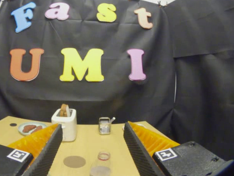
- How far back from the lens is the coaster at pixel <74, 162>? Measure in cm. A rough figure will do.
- Approximately 42 centimetres.
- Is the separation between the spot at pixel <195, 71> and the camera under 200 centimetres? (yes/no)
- Yes.
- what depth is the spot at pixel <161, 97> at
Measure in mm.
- Approximately 1140 millimetres.
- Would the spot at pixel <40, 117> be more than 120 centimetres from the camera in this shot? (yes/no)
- No.
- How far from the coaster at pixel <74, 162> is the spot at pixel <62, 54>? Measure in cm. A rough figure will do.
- Approximately 85 centimetres.
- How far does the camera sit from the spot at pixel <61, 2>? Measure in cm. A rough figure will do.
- Approximately 84 centimetres.
